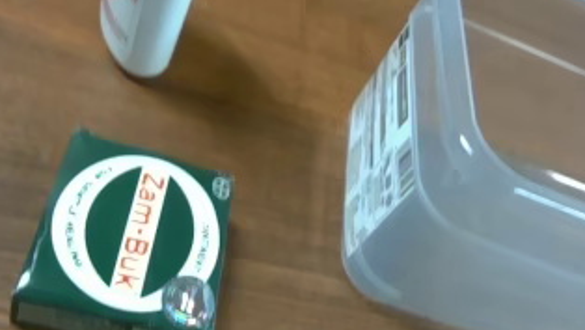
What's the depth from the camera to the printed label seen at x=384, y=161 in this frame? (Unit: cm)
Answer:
23.7 centimetres.
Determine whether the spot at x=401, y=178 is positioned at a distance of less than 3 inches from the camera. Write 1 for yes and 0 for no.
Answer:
0
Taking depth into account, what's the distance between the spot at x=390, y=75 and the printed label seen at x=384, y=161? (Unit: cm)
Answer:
4.5 centimetres.
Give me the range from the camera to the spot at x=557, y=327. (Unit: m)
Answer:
0.246 metres.
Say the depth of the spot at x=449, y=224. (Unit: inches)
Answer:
7.5 inches.
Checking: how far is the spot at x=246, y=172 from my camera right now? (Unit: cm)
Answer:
26.4 centimetres.
